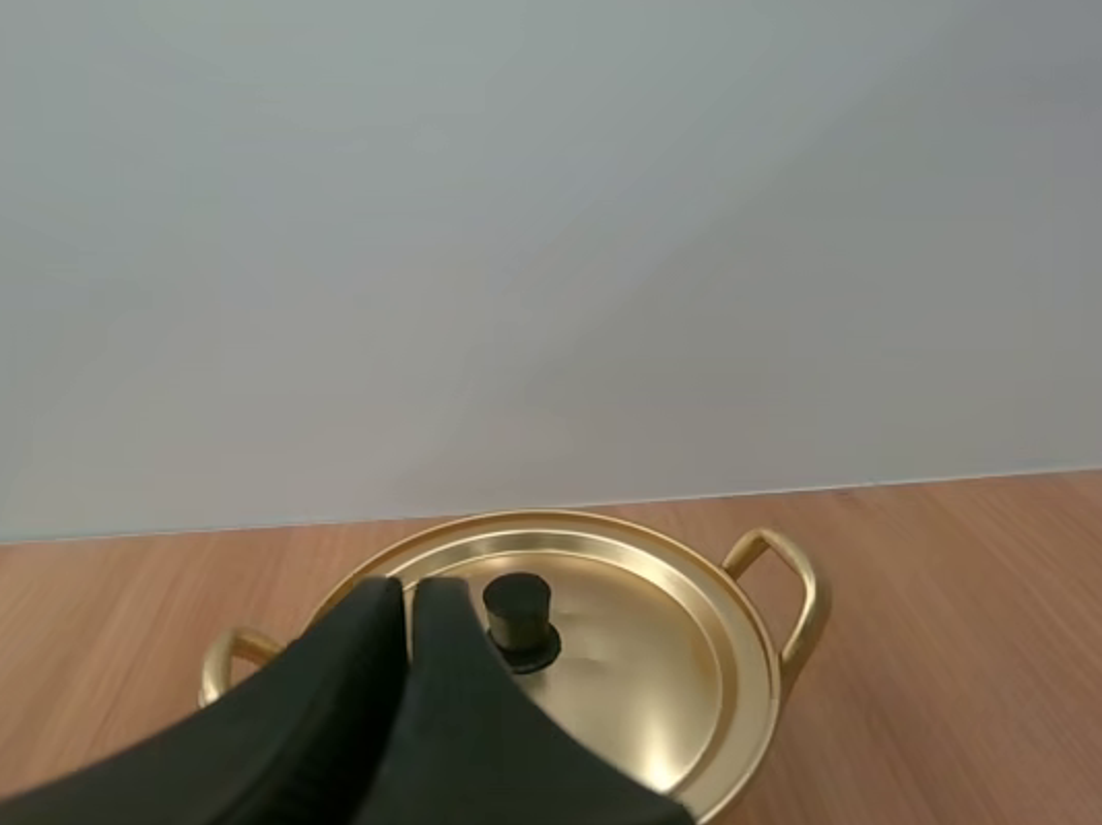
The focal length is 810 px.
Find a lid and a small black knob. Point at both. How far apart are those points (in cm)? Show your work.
Lid: pixel (624, 634), depth: about 28.5 cm
Small black knob: pixel (523, 636), depth: about 26.9 cm
Gap across the image: about 3.7 cm
Depth gap = 28.5 - 26.9 = 1.6 cm
Straight-line distance = sqrt(gap across the image^2 + depth gap^2) = sqrt(3.7^2 + 1.6^2) = 4.0 cm
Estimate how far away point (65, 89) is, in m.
0.359
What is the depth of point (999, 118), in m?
0.379
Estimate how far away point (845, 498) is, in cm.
46.6
